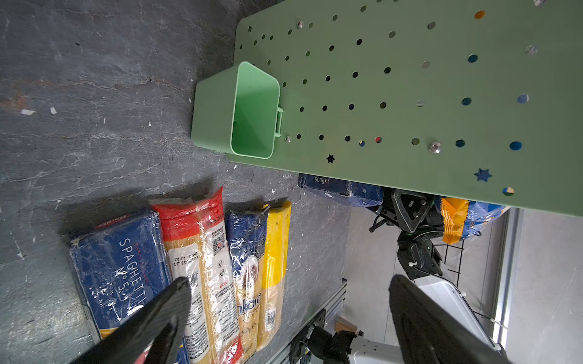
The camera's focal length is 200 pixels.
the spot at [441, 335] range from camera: 3 inches
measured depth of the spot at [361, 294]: 34 inches
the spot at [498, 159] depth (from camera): 6 inches
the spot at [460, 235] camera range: 10 inches
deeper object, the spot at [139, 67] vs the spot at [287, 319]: The spot at [287, 319]
